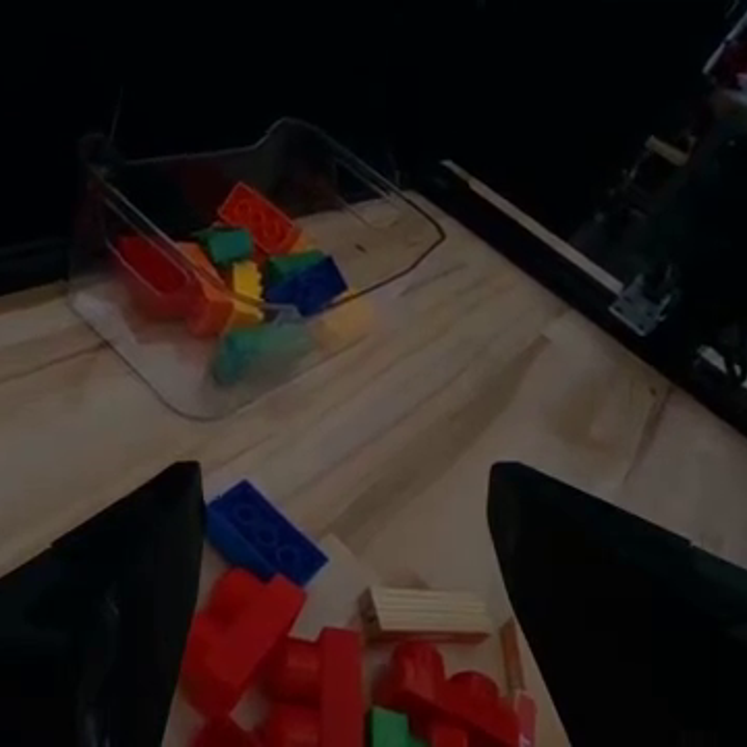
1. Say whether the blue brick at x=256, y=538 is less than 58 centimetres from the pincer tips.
yes
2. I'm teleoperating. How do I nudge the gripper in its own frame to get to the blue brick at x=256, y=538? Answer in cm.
2.9 centimetres to the left, 14.3 centimetres down, 20.8 centimetres forward
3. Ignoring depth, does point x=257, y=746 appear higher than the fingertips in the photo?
no
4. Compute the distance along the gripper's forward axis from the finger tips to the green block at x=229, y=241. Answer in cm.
43.4 centimetres
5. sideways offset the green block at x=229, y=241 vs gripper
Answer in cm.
6.0 centimetres to the left
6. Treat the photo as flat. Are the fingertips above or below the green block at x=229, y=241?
below
